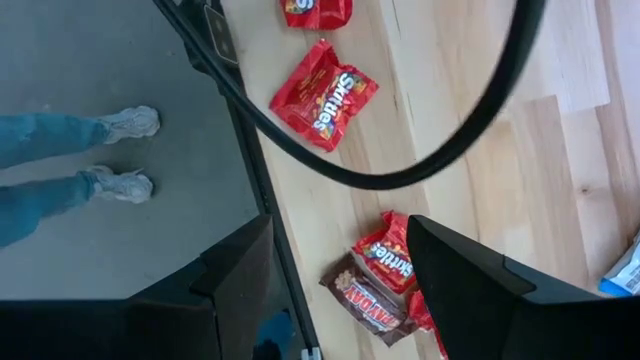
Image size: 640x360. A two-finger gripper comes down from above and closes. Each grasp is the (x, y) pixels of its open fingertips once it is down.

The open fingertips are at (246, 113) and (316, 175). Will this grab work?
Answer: No

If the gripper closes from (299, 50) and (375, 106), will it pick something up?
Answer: Yes

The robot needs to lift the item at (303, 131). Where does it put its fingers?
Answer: [[283, 70], [369, 112]]

